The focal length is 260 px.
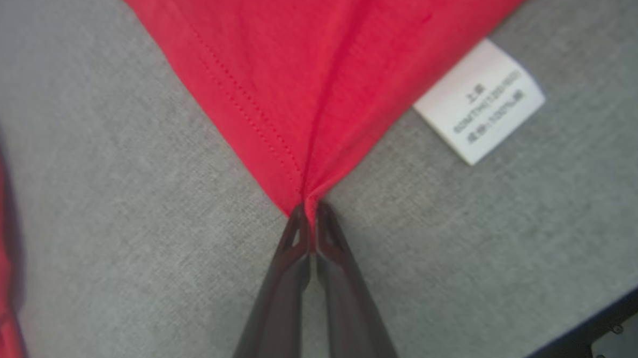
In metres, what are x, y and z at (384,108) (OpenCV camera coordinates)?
(0.020, -0.022, 0.081)

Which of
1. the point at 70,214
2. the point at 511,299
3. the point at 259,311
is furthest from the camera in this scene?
the point at 70,214

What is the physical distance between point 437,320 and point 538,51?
8.8cm

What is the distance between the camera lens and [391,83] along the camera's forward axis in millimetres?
80

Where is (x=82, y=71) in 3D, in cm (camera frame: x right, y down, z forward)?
(-10.2, -4.7, 11.1)

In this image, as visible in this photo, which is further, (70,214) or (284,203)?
(70,214)

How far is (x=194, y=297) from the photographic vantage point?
10.4 cm

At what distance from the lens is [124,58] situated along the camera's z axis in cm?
10.5

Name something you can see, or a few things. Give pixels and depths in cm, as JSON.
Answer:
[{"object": "red jersey", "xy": [308, 69], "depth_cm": 8.6}]

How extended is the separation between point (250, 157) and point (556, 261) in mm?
104

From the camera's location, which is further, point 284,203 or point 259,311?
point 284,203

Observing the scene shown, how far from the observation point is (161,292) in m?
0.107

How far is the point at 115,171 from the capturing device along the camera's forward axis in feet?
0.357

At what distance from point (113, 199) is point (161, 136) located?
3.8 cm

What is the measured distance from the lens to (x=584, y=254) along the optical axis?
7.4 cm

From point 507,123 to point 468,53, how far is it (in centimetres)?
2.3

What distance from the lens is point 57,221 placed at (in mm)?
120

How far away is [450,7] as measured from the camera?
0.242 feet
